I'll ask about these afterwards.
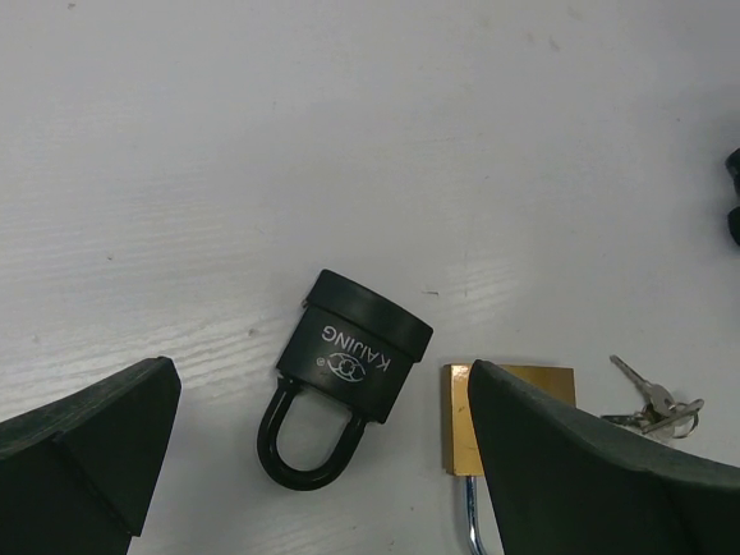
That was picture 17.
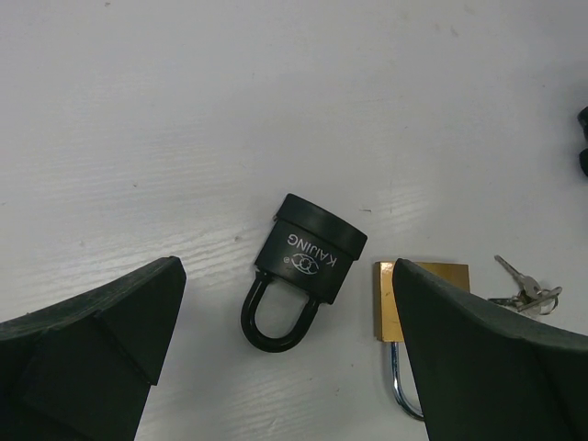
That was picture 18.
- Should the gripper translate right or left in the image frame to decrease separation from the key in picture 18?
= right
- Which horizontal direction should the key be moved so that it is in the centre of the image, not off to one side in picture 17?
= left
